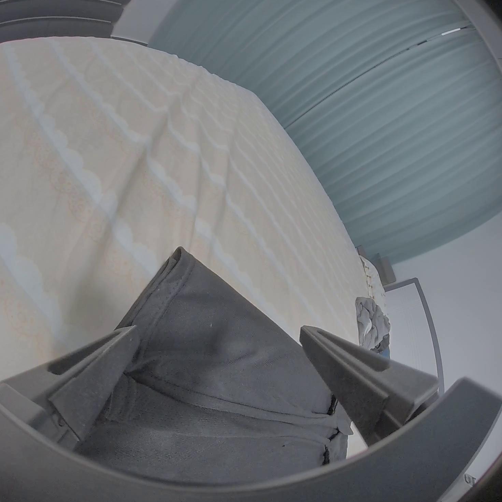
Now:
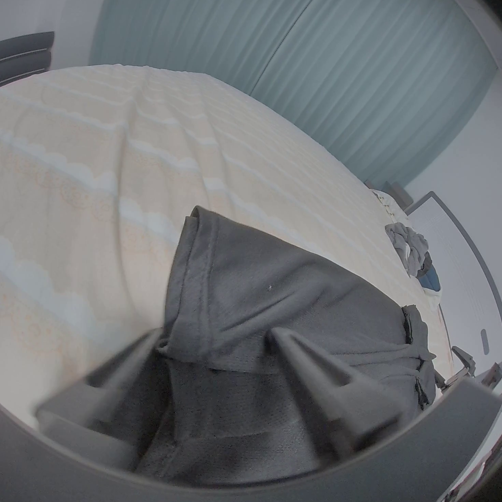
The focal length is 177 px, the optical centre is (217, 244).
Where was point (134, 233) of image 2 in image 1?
[118, 260]
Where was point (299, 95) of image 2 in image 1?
[330, 146]
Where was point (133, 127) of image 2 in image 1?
[155, 144]
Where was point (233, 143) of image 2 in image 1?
[242, 185]
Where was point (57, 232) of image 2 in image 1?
[57, 239]
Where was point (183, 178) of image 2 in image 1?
[178, 216]
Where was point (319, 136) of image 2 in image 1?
[333, 190]
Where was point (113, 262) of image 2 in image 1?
[94, 281]
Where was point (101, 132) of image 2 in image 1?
[124, 141]
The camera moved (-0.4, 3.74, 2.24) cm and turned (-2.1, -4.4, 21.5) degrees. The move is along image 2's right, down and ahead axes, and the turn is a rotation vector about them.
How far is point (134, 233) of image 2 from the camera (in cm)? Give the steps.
Same point in image 1: (118, 260)
Lens distortion: too large to triangulate
Depth by eye ≈ 10.0 cm
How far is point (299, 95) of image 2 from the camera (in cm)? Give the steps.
Same point in image 1: (330, 146)
Lens distortion: too large to triangulate
Depth by eye ≈ 102.4 cm
